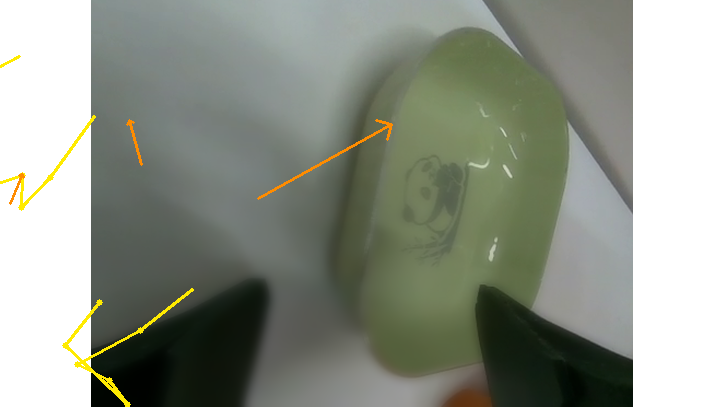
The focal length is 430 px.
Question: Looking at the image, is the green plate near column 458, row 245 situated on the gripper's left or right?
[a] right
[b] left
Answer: a

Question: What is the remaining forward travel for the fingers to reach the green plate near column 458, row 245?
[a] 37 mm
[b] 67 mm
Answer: b

